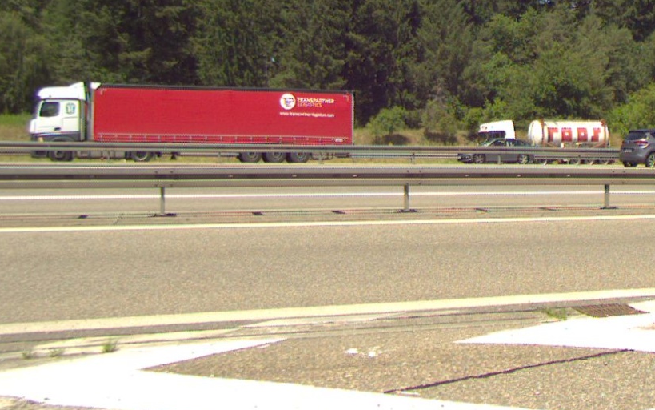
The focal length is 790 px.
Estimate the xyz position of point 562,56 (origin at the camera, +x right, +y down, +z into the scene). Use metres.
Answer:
(23.38, -14.05, 75.20)

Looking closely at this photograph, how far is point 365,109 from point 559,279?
38.2 metres

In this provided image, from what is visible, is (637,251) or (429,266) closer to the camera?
(429,266)

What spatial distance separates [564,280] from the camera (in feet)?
22.8

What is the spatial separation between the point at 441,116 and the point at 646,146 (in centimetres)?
4304

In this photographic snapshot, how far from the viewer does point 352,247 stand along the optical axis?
8.89 metres

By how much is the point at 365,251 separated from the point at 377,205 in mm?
5102

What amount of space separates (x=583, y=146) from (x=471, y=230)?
68.9ft

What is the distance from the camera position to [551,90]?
249 ft

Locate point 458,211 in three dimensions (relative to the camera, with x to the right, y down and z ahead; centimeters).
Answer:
(212, 9, 1256)

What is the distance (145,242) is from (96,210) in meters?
3.90

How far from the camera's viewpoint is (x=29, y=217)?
11.5 meters

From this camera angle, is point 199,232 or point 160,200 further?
point 160,200

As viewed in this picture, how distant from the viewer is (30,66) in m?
83.9

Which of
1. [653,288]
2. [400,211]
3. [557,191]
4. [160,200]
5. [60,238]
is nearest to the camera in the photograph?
[653,288]

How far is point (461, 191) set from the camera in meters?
16.9

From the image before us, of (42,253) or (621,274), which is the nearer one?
(621,274)

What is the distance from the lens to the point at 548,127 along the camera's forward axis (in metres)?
64.6

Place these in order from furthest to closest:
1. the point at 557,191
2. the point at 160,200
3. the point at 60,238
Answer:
1. the point at 557,191
2. the point at 160,200
3. the point at 60,238

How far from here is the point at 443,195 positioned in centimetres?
1616

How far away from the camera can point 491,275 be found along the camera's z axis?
723 cm

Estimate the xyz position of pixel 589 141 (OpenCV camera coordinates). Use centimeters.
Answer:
(1010, -229, 2926)

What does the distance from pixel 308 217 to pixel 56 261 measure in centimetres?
409
